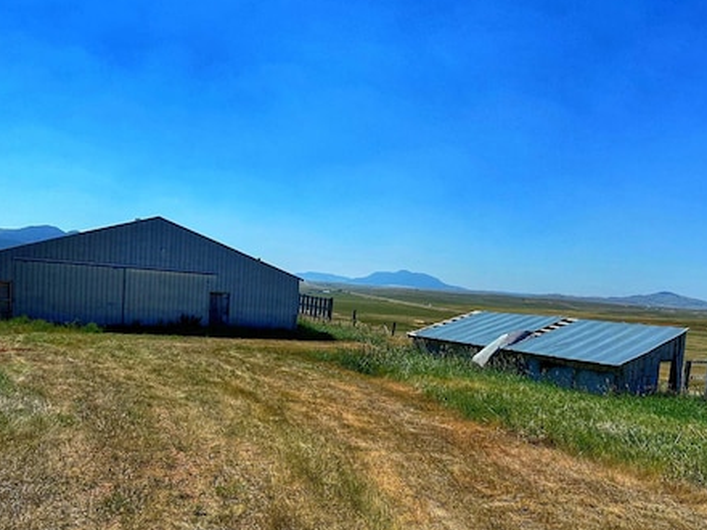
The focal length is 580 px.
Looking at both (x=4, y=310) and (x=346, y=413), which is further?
(x=4, y=310)

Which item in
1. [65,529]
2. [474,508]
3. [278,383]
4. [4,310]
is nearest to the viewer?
[65,529]

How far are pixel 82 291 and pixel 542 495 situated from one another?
67.7ft

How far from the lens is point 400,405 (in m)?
10.6

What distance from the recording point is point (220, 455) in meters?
7.05

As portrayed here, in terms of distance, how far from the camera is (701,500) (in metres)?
6.21

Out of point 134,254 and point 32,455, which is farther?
point 134,254

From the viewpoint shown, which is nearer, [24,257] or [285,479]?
[285,479]

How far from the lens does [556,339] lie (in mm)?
16305

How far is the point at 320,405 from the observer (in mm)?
10237

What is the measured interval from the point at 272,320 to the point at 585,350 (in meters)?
14.6

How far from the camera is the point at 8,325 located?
65.2 feet

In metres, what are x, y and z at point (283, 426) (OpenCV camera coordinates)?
(-1.04, 2.42, 8.56)

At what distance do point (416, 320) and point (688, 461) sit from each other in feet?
179

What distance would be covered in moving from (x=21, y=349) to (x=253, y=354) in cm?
595

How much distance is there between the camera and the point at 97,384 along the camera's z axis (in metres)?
10.9

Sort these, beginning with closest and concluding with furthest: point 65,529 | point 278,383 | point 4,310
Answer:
point 65,529 < point 278,383 < point 4,310

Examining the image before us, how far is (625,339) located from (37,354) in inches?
609

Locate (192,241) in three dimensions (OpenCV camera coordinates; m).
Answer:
(-6.76, -0.95, 24.42)

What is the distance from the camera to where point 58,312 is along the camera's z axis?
72.9 ft

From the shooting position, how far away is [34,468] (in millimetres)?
6104

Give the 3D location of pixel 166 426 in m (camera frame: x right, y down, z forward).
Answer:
(-2.65, 2.30, 8.20)

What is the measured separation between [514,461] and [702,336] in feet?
204
